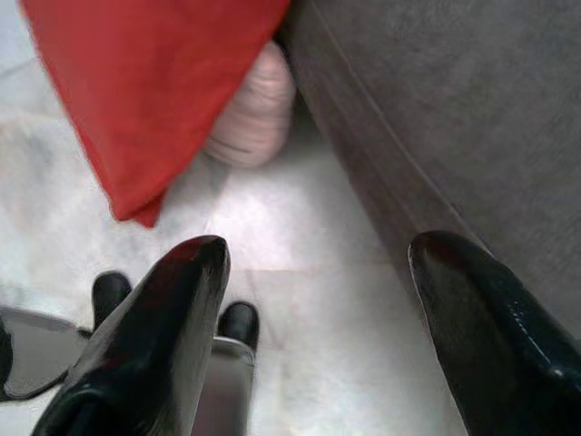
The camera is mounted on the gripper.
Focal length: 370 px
Who's closer to the camera, point (273, 406) or point (526, 215)? Answer in JSON. Answer: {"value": "point (526, 215)"}
Who's closer to the camera, the pale pink striped cushion near (255, 113) or point (536, 150)? Answer in JSON. Answer: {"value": "point (536, 150)"}
Who's closer to the camera, point (539, 78) or point (24, 351)? Answer in JSON. Answer: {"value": "point (539, 78)"}
